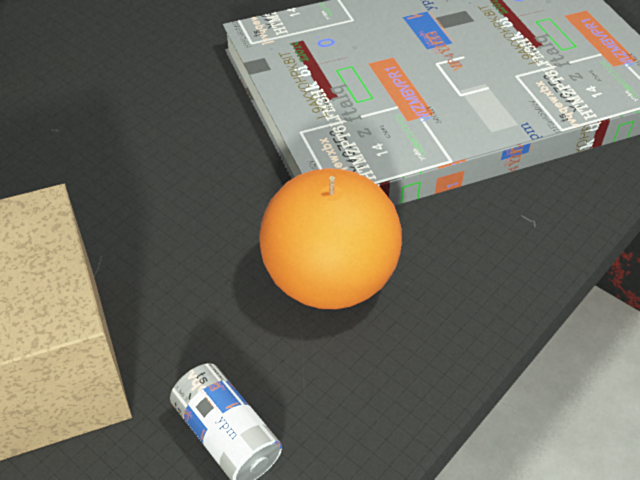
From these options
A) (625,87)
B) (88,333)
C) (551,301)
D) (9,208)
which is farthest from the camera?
(625,87)

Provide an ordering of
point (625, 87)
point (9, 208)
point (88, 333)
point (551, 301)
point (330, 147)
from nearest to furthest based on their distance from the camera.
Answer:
point (88, 333) < point (9, 208) < point (551, 301) < point (330, 147) < point (625, 87)

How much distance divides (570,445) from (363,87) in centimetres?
72.2

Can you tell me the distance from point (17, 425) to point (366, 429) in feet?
0.502

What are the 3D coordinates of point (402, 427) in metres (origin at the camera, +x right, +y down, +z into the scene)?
(0.038, 0.086, 0.392)

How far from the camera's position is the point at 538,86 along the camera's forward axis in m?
0.518

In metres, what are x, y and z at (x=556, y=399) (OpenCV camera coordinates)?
(0.310, 0.209, 1.119)

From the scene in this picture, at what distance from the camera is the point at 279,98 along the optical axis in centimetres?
50.9

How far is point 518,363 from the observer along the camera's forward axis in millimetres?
420

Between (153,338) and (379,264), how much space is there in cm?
11.9

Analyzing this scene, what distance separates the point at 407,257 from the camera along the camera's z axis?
0.458 m

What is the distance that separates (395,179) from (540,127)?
0.314 feet

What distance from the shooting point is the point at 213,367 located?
15.24 inches

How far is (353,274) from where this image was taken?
1.294ft

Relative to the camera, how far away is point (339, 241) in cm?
38.9

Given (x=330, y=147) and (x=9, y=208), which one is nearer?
(x=9, y=208)

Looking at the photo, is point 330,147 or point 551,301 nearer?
point 551,301

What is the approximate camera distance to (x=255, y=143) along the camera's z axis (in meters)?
0.515

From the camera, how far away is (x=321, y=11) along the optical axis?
1.859 ft

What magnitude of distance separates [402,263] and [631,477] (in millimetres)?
739

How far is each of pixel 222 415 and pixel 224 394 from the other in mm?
11

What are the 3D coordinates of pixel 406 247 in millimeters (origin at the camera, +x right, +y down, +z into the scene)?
(47, 4, 462)

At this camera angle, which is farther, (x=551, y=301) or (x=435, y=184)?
(x=435, y=184)
